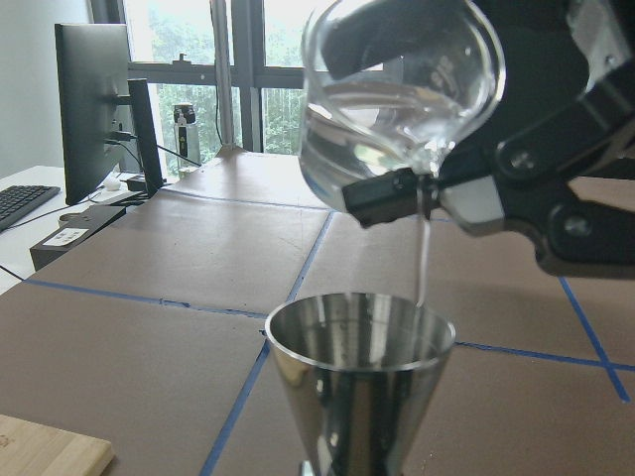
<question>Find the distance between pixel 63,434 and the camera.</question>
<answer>16.3 inches</answer>
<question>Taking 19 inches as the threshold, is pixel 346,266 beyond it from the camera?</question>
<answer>yes</answer>
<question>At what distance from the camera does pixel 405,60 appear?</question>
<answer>4.9 inches</answer>
